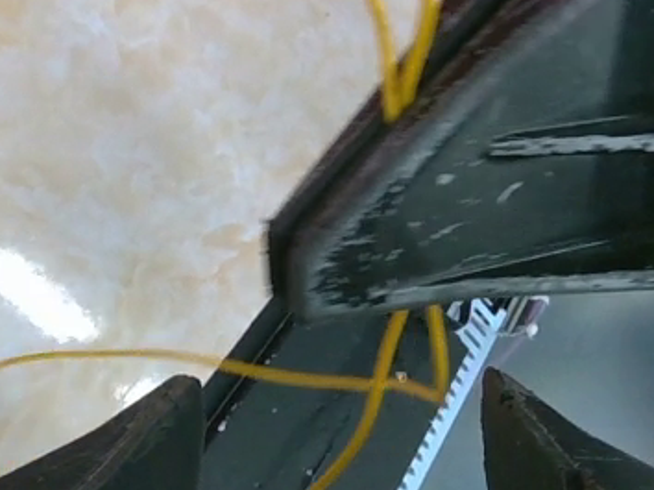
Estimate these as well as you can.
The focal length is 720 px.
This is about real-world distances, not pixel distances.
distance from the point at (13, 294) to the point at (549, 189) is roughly 29.5 cm
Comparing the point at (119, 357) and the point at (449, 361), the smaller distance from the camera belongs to the point at (119, 357).
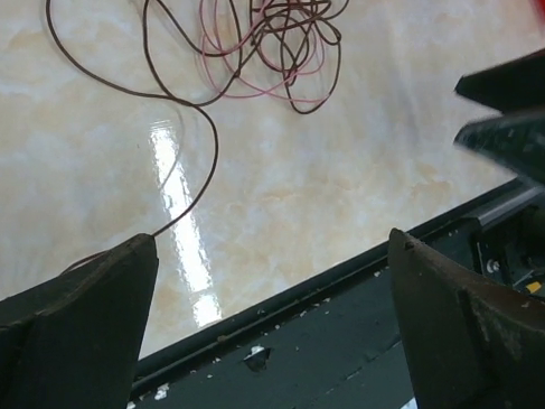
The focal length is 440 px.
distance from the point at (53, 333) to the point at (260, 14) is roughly 25.8 cm
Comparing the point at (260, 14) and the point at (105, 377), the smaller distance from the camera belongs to the point at (105, 377).
